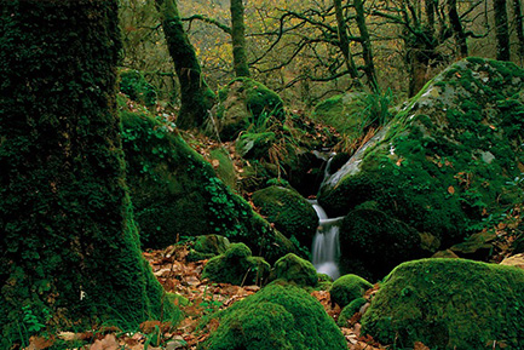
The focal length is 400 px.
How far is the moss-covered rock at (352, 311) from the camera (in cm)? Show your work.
Edges: (364, 297), (338, 325)
Physical span ≈ 33.9 cm
Span in pixels = √((364 - 338)² + (325 - 297)²) = 38 px
Depth = focal length × physical span / span in pixels = 400 × 33.9 / 38 = 356.8 cm
